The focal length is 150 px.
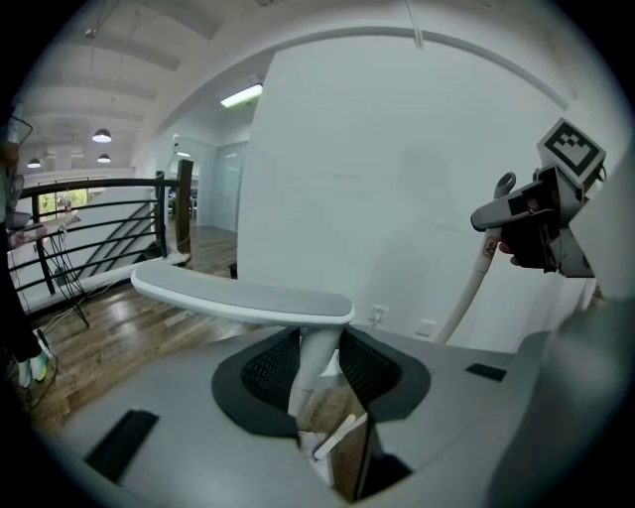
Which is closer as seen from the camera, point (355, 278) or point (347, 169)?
point (347, 169)

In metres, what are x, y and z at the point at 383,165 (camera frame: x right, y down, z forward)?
(0.292, -0.395, 0.588)

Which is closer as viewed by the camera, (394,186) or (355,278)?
(394,186)

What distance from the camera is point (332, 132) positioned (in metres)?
0.626

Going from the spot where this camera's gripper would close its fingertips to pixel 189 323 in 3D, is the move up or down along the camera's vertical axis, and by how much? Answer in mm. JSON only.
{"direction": "down", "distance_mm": 446}

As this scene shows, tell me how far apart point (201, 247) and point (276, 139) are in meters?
2.302

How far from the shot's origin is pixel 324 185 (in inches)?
27.54

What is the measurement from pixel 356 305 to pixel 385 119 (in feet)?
3.085

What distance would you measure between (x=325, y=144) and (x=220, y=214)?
4003 millimetres

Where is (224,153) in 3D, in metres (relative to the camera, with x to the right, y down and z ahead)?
(-2.480, -2.632, 3.144)

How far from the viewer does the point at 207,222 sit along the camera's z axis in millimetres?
3752

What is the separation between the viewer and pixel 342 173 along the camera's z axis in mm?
659

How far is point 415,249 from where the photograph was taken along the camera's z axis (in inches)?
24.09

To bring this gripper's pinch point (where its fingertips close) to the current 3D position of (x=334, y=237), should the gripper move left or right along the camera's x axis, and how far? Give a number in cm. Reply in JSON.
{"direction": "right", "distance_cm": 7.2}

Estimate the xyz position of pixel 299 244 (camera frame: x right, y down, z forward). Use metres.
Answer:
(-0.107, -0.045, 0.814)

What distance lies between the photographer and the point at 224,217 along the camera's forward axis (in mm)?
3535

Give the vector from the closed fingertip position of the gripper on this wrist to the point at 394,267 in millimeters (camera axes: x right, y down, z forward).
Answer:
(349, 16, 550)

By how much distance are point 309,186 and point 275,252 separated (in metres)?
0.431

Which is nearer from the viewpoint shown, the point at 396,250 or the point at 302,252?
the point at 396,250

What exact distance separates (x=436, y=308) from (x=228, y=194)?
4330mm

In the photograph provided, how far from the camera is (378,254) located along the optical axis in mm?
677

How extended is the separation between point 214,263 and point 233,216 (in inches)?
82.37

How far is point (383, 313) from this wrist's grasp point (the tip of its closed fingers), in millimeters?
737

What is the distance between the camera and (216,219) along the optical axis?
12.050ft

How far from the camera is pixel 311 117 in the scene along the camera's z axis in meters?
0.640
